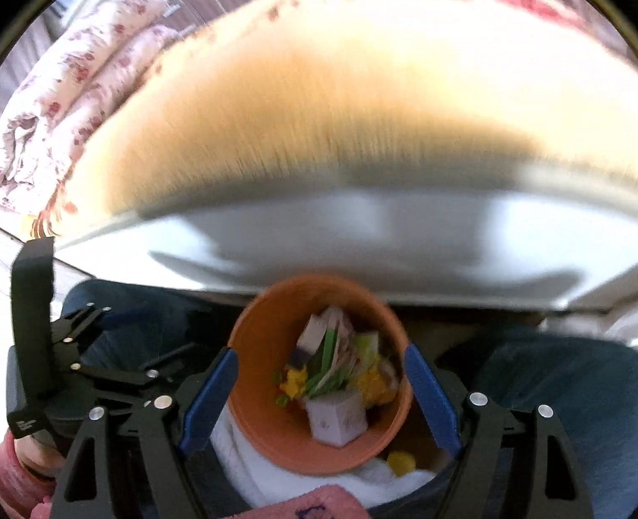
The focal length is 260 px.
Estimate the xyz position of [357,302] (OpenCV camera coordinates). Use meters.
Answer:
(0.050, 0.056, 0.333)

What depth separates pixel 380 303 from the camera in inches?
10.90

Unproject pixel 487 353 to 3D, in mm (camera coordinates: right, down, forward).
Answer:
(198, 106, 241)

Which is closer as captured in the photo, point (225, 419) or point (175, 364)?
point (175, 364)

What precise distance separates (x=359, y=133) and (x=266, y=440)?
0.337 meters

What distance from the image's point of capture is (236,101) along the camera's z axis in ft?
0.321

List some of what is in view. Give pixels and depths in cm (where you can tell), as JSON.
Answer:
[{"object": "tan blanket", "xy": [361, 96], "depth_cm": 8.2}, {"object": "white box", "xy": [338, 417], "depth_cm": 30.8}, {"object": "bucket", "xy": [269, 327], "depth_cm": 36.4}, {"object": "folded floral quilt", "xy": [67, 87]}]

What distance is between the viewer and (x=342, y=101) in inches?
3.39

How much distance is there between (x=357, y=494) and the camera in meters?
0.197

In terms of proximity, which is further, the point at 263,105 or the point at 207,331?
the point at 207,331

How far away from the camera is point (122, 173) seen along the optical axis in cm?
14.3

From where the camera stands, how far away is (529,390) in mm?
151

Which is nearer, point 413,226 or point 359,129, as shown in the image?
point 359,129

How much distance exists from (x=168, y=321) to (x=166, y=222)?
138 mm

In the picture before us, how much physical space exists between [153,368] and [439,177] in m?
0.202

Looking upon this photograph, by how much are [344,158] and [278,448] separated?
323 millimetres

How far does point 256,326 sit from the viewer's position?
344mm

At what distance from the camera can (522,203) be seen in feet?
0.457
